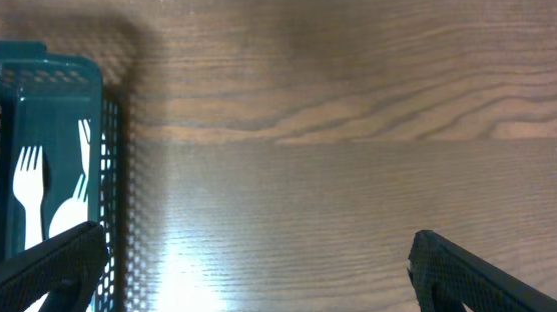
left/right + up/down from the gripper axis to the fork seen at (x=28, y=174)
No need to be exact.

Shift 21 cm to the left and 9 cm down.

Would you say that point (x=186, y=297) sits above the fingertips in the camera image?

No.

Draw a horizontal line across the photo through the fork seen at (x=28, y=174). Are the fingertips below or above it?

The fingertips appear below the fork seen at (x=28, y=174) in the photo.

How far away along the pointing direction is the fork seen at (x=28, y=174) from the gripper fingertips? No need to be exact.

18 cm ahead.

